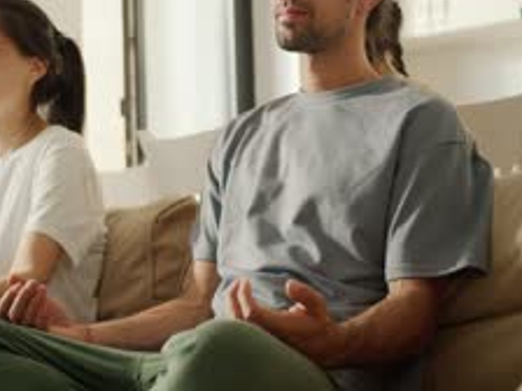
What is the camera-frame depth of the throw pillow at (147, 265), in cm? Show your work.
Edges: (193, 195), (99, 319)
Actual span across the view ~ 27.8 cm
Span in pixels = sqrt((193 - 99)**2 + (319 - 195)**2) = 156 px
Focal length ~ 1080 px
Depth = focal length * actual span / span in pixels = 1080 * 27.8 / 156 = 192.5 cm
